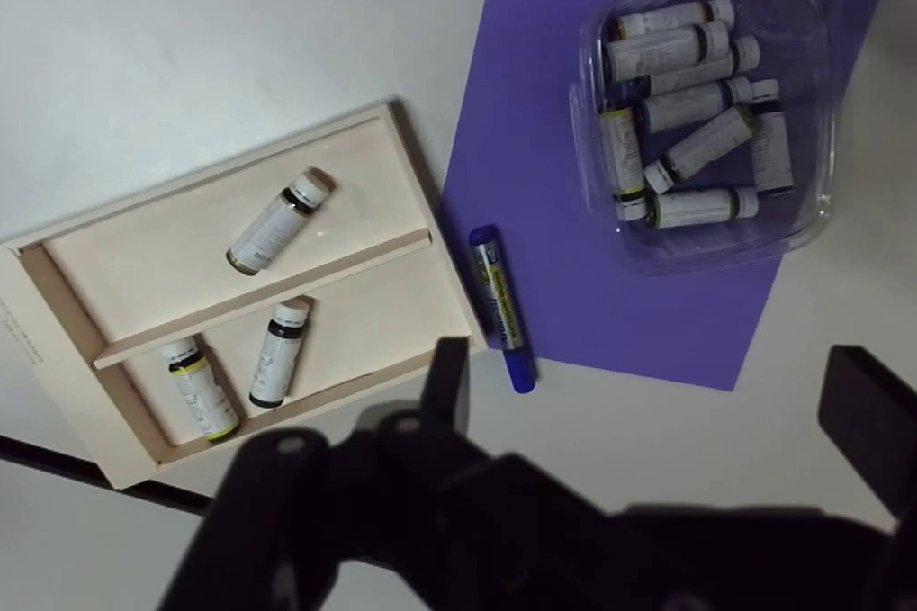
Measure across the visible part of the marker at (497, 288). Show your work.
Actual size: about 13.2 cm
Opposite edges: (480, 226), (526, 392)
Apparent size = sqrt((526 - 480)^2 + (392 - 226)^2) = 172 px
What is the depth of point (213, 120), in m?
0.425
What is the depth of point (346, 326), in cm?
47.7
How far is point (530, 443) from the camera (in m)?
0.530
